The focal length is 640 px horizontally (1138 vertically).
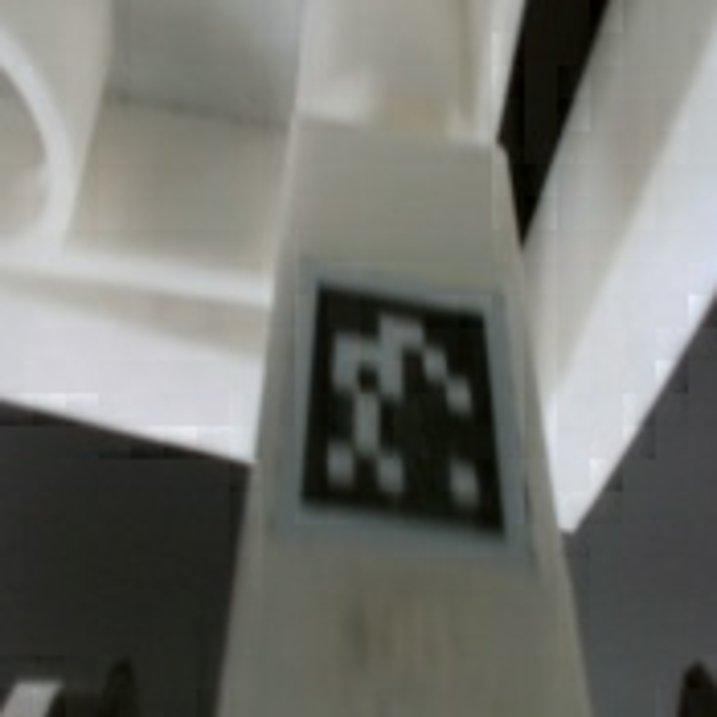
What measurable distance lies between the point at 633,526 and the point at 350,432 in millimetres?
165

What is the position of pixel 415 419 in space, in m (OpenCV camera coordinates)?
(0.006, 0.004, 0.067)

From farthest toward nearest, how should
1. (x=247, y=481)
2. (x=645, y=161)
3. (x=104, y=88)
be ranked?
(x=247, y=481) → (x=104, y=88) → (x=645, y=161)

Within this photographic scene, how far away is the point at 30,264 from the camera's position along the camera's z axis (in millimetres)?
118

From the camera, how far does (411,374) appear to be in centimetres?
7.0

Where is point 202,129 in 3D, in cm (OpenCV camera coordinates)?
(-3.2, -2.6, 13.3)

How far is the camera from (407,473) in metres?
0.06

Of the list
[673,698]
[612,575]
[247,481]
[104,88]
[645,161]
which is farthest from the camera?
[673,698]

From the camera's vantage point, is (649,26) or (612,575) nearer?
(649,26)

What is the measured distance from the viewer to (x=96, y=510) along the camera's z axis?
0.670ft

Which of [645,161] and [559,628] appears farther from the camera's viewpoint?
[645,161]

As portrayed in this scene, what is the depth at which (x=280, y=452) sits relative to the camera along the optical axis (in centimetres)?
6.4

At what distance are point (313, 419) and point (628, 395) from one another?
0.09 metres

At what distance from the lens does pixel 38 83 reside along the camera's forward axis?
0.331 ft

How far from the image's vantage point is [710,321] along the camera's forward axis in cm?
16.2

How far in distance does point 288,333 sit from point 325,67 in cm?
4.4

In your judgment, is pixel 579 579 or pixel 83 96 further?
pixel 579 579

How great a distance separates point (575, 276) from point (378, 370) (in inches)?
2.73

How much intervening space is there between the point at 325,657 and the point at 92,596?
19.9 cm

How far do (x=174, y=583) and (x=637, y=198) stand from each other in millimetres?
170

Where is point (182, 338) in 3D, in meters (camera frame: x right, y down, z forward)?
(-0.034, -0.002, 0.126)

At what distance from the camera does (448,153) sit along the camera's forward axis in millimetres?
88

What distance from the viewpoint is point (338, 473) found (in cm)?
6.3
